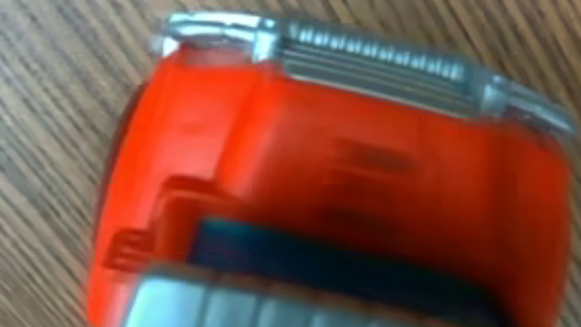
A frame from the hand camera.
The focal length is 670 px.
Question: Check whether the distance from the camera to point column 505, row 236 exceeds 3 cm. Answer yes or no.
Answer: yes

